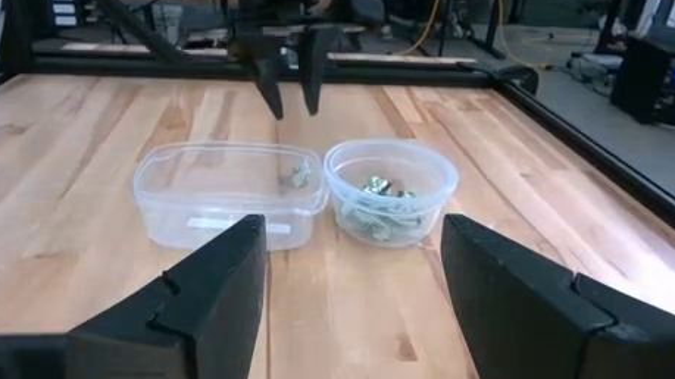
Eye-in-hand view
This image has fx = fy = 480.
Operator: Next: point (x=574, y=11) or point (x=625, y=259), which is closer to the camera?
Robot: Point (x=625, y=259).
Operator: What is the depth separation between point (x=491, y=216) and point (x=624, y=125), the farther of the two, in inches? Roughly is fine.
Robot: 95 inches.
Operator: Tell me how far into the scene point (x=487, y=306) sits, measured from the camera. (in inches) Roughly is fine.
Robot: 3 inches.
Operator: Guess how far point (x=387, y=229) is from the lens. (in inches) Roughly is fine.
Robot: 14 inches.
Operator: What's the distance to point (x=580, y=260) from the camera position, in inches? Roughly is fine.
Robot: 15 inches.
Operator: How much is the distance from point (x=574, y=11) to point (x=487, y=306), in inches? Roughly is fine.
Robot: 190 inches.
